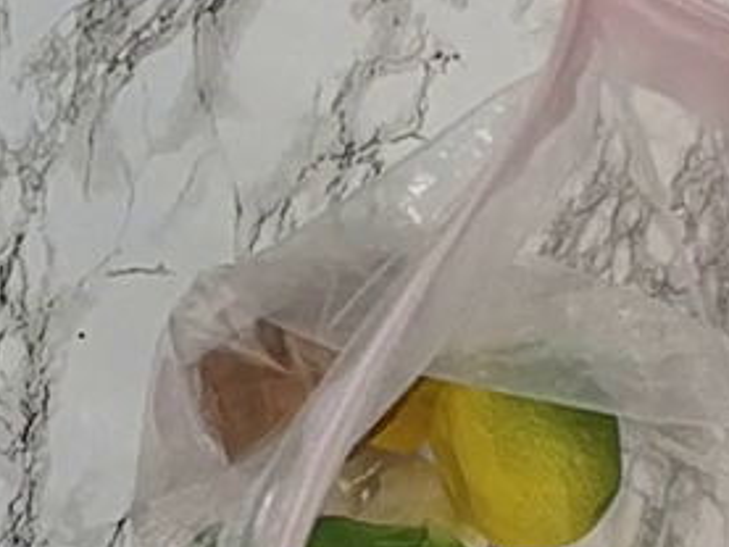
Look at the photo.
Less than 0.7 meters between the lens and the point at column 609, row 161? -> Yes
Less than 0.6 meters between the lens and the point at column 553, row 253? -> Yes
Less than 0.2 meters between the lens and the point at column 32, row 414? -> No
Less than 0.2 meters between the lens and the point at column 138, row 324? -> No
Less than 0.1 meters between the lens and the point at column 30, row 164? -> No
